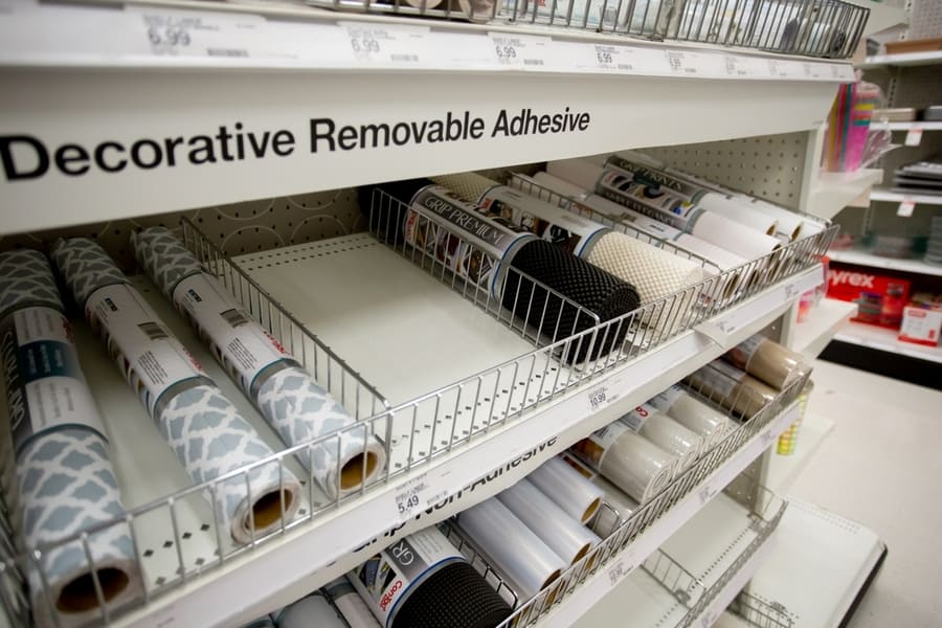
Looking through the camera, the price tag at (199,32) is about 0.474 m away.
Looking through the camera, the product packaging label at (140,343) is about 0.694 m away.
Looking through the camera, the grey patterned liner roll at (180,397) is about 0.635 m away.
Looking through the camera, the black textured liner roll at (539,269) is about 0.894 m away.
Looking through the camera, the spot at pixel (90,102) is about 0.451 m away.
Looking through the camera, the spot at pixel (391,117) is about 0.599 m away.
